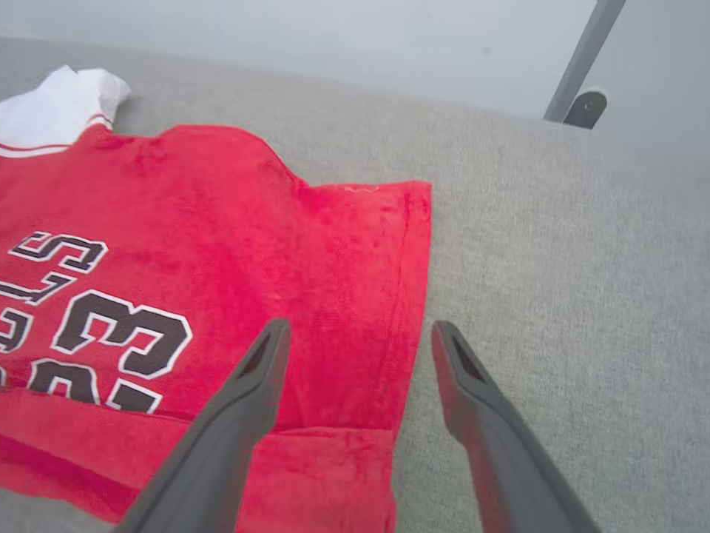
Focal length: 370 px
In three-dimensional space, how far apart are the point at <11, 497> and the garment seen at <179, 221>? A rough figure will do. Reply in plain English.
Going straight from the point at <11, 497> to the garment seen at <179, 221> covers 7 inches.

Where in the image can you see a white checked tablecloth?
I can't spot any white checked tablecloth.

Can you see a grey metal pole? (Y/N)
Y

